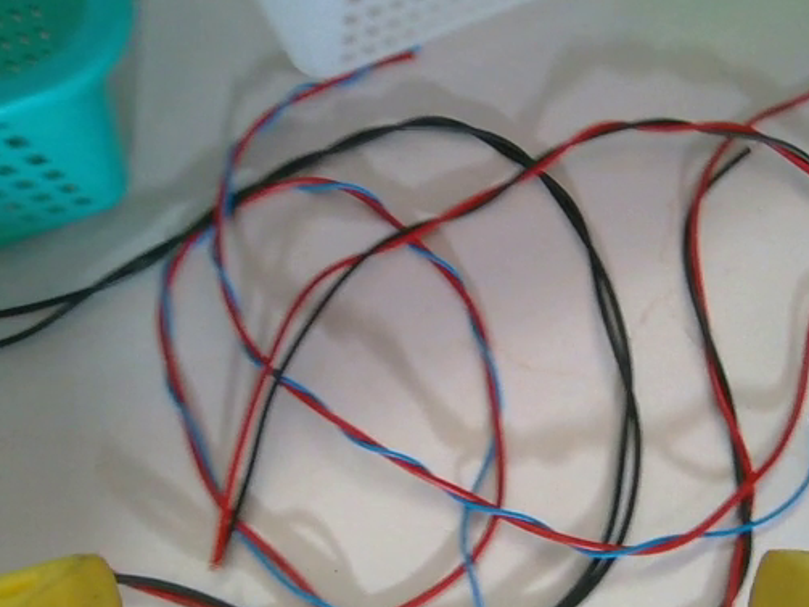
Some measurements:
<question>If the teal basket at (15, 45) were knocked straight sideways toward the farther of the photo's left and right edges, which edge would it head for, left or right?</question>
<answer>Right</answer>
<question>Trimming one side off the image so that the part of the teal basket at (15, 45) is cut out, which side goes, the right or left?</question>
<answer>Left</answer>
